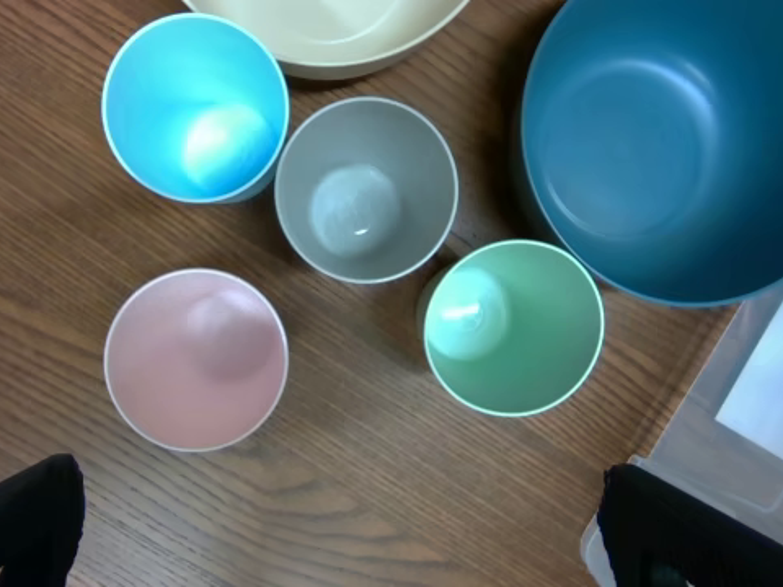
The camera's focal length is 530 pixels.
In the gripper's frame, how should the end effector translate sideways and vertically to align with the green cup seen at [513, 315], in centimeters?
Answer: The sideways and vertical offset from the gripper's axis to the green cup seen at [513, 315] is 9.5 centimeters to the right and 7.2 centimeters down.
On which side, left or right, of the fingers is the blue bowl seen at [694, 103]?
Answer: Right, I think.
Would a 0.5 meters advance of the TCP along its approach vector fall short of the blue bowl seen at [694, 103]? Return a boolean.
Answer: False
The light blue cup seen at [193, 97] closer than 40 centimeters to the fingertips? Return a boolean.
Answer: True
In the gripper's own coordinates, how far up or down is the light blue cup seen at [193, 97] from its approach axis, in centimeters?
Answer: The gripper should go 4.4 centimeters up.
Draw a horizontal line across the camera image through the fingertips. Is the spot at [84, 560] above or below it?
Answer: The spot at [84, 560] appears below the fingertips in the camera image.
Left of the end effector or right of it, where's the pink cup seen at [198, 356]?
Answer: Confirmed: left.
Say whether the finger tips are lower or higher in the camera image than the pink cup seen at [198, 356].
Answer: In the camera image, the finger tips appear lower than the pink cup seen at [198, 356].
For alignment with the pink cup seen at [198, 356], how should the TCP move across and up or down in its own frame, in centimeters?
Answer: To line the gripper up with the pink cup seen at [198, 356] in its own frame, it should move 8.3 centimeters to the left and 8.7 centimeters down.
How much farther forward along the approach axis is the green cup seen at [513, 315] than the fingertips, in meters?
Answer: About 0.197 meters.
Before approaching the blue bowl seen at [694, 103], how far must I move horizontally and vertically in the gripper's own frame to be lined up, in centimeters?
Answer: The gripper should go 20.2 centimeters to the right and 3.8 centimeters up.
